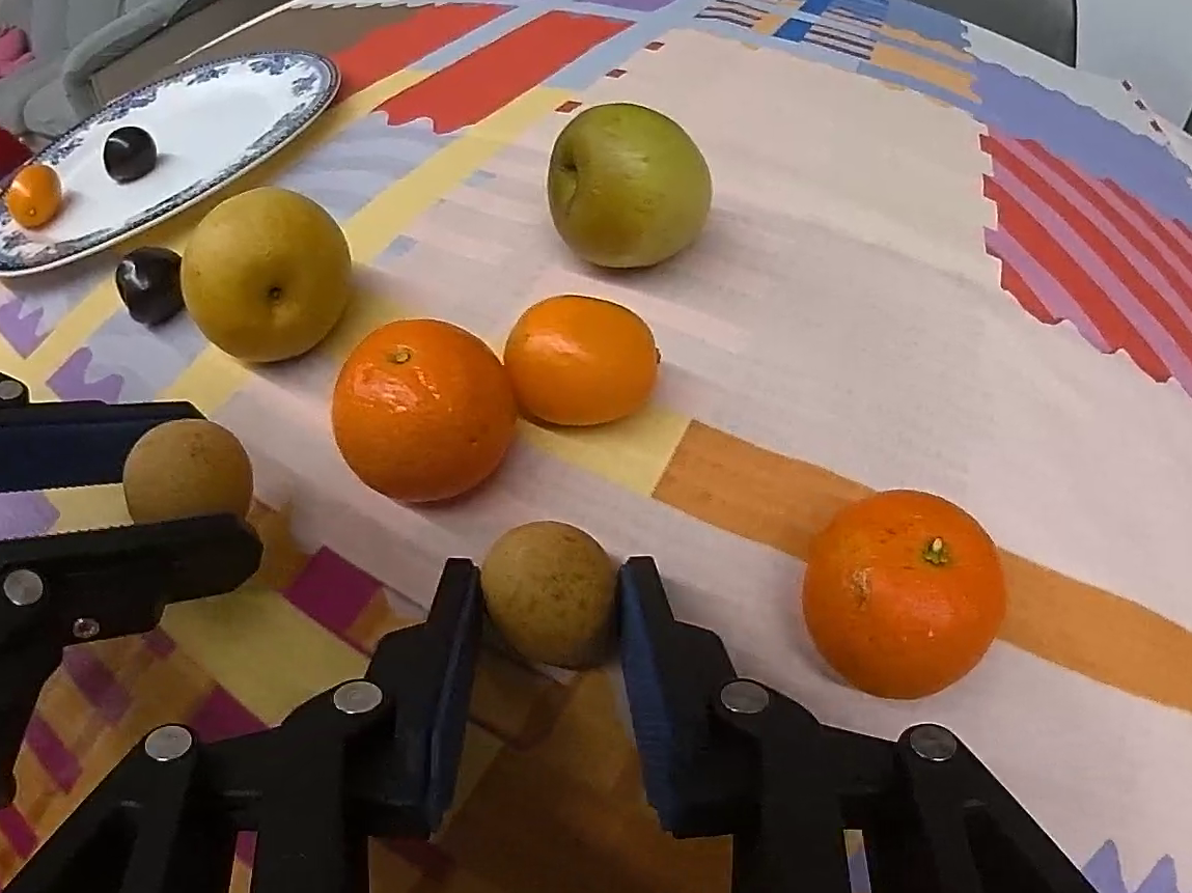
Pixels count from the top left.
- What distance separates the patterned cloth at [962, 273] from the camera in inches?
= 7.4
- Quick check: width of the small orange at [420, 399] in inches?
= 1.6
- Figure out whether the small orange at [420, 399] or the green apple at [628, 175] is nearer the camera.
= small orange
